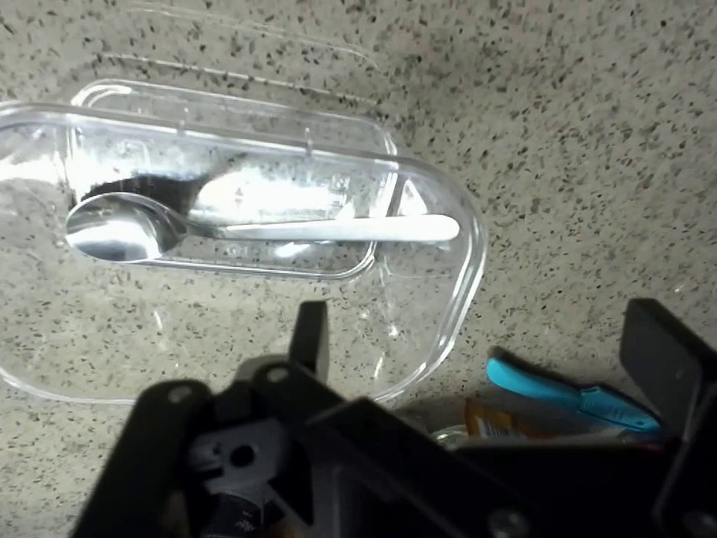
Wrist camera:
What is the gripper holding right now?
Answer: Nothing visible.
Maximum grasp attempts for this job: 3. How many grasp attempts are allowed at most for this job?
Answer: At most 3 grasp attempts are allowed.
The spoon seen at x=314, y=229 is how far from the camera in mm?
Answer: Approximately 292 mm
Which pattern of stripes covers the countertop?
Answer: No stripes; it's speckled.
the point at x=491, y=379 vs the point at x=31, y=81, which is further away
Answer: The point at x=491, y=379
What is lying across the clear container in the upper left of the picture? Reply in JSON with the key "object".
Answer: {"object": "metal spoon"}
